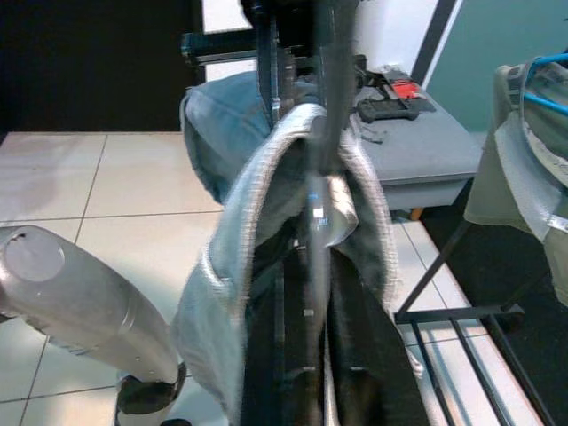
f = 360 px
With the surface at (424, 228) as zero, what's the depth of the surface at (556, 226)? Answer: Close to -832 mm.
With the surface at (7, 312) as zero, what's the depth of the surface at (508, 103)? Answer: Close to 116 mm.
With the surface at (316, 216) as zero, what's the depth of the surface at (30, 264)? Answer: Close to 242 mm.
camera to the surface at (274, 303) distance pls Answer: About 72 mm.
